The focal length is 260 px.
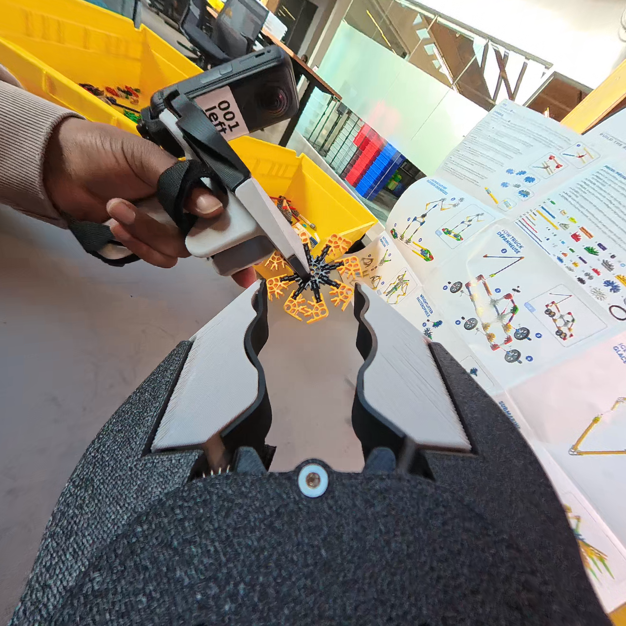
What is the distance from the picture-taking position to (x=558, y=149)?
0.370m

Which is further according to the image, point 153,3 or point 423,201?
point 153,3

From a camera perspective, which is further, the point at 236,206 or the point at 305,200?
the point at 305,200

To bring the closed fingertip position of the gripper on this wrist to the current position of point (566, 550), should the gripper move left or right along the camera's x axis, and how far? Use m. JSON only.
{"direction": "right", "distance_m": 0.045}

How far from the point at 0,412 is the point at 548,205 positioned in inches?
22.44

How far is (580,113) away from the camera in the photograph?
2005mm

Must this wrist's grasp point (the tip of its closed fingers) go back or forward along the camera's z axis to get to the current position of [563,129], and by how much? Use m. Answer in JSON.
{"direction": "forward", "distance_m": 0.223}

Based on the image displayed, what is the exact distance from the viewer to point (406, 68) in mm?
4056

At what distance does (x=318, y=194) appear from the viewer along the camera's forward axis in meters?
0.552

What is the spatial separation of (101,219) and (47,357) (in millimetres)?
100

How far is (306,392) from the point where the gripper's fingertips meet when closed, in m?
0.157

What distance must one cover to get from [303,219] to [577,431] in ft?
1.769

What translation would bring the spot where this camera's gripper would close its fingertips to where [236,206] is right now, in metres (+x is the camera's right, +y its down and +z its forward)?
(-0.047, -0.051, 0.009)

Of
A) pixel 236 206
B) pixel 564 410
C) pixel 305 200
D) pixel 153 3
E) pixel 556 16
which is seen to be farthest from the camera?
pixel 153 3

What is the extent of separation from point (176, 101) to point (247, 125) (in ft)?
0.233

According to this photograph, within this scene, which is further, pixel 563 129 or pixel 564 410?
pixel 563 129

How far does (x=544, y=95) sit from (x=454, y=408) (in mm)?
4960

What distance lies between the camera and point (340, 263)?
163mm

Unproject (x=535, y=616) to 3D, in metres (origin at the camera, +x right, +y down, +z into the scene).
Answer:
(0.032, 0.043, 0.037)

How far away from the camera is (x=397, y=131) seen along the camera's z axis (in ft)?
14.009

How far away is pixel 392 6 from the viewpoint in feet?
13.573

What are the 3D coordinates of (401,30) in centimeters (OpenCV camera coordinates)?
(138.5, -440.9, 409.4)

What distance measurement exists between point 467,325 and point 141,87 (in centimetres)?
74.2

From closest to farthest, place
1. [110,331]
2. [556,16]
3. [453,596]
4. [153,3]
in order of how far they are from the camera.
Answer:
[453,596] < [110,331] < [556,16] < [153,3]

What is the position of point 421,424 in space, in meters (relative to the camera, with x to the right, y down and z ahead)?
(0.027, 0.028, 0.067)

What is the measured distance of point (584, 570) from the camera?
4.5 cm

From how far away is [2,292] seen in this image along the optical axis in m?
0.182
